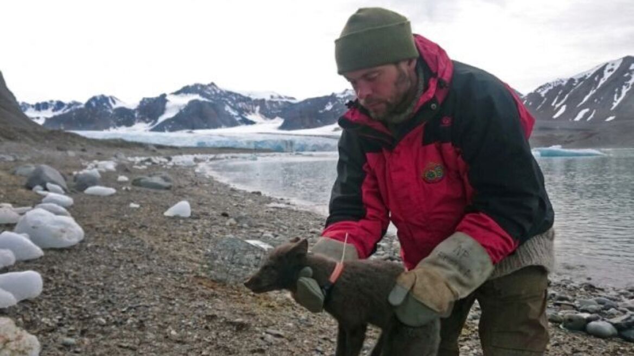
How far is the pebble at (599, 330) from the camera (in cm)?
462.9
